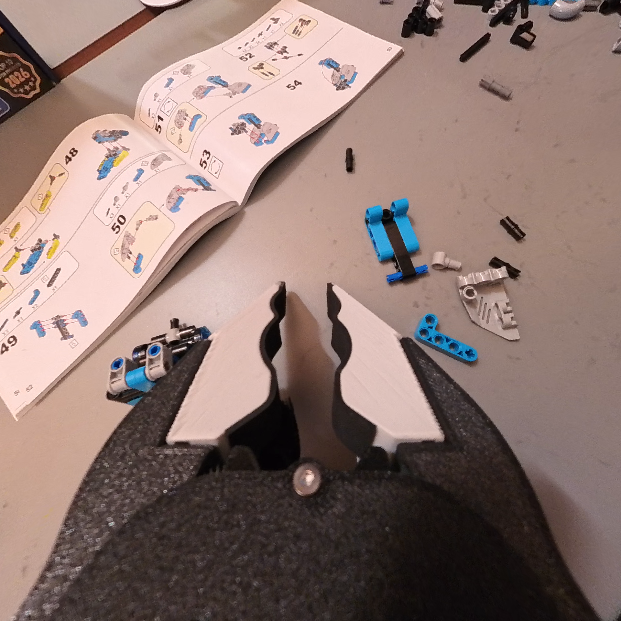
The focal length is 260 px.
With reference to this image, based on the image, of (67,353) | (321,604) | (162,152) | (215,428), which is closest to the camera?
(321,604)

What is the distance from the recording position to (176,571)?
4.0 cm

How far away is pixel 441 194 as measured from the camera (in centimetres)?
17.1

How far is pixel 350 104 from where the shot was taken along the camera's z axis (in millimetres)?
198

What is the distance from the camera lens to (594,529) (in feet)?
0.39

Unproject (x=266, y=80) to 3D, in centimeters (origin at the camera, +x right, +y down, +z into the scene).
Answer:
(-3.5, -17.9, 20.3)

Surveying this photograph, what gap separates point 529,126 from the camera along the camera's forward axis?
7.02 inches

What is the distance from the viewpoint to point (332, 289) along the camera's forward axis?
127 mm

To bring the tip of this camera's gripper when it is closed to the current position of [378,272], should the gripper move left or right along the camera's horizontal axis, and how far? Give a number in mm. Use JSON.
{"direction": "right", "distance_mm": 42}

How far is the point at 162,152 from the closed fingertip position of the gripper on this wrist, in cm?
14.4

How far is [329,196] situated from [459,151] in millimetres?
94

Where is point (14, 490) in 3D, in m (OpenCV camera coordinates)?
(-0.162, 0.099, 0.143)

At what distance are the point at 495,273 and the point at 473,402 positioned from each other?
0.10m

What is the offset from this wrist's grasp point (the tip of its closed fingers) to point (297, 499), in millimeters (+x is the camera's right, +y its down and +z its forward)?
(-3, 50, -104)

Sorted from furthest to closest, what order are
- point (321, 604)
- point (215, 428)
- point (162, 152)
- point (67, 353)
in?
point (162, 152) → point (67, 353) → point (215, 428) → point (321, 604)

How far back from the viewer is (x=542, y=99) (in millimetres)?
183

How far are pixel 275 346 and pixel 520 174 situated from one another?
0.634 ft

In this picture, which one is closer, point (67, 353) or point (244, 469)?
point (244, 469)

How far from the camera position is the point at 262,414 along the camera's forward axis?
68 millimetres

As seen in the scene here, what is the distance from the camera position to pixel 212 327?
6.29 inches

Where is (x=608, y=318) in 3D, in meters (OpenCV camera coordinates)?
(0.161, 0.004, 0.141)

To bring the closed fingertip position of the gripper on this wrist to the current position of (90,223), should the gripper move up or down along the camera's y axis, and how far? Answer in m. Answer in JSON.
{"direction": "up", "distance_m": 0.043}

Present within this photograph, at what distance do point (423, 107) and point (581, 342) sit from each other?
185mm

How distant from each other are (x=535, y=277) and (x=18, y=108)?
418 millimetres

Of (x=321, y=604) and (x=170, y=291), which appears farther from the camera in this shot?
(x=170, y=291)

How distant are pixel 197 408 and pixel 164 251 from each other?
0.403 feet

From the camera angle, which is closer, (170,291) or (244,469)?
(244,469)
